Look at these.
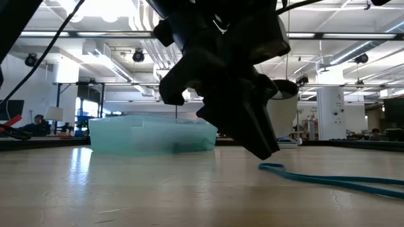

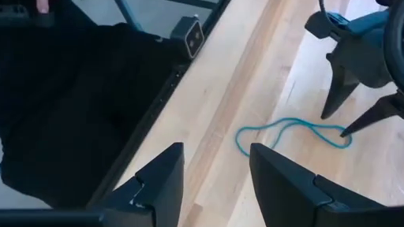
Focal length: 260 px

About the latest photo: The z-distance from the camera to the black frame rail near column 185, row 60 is 38.4 centimetres.
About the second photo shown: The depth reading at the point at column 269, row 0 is 44.1 centimetres.
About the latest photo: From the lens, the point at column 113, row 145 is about 53.5 centimetres away.
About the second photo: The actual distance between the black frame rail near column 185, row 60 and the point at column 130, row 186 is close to 33.2 centimetres.
